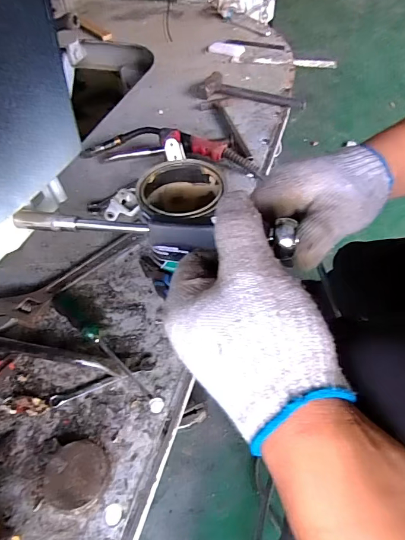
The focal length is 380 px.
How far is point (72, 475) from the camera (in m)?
0.49
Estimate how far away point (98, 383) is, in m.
0.58
